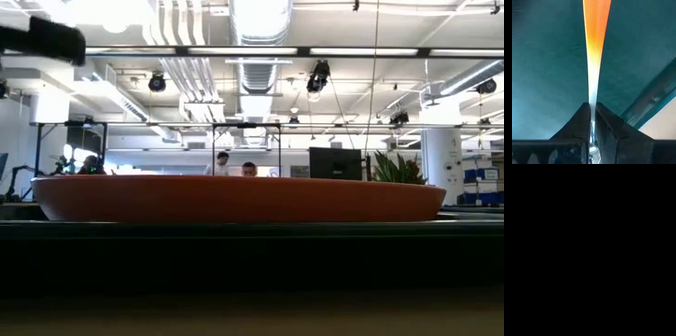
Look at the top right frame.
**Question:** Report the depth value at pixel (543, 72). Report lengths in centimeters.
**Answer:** 18.2

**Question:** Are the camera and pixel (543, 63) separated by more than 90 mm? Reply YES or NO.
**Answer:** YES

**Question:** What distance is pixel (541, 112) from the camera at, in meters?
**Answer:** 0.205

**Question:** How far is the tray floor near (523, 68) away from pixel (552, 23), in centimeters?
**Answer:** 6.7

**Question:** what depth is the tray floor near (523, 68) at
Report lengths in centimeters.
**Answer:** 17.9

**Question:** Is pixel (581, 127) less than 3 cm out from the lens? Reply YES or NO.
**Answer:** NO

